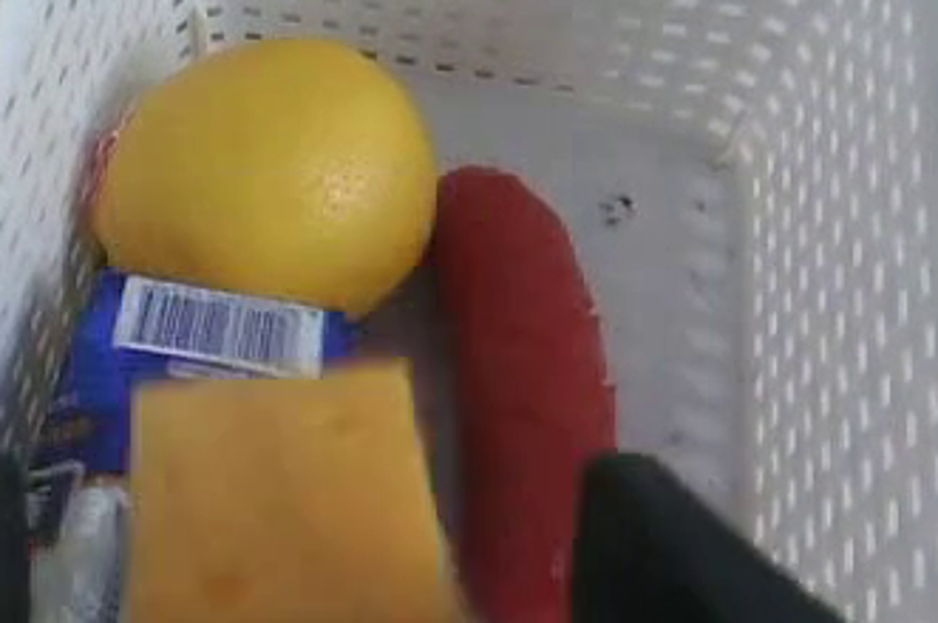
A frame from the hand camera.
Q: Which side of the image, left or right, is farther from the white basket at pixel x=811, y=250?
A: left
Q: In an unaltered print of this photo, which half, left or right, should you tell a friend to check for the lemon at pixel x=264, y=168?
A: left
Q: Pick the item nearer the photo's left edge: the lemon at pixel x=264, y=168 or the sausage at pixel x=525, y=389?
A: the lemon
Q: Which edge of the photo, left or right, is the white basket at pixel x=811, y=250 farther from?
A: left
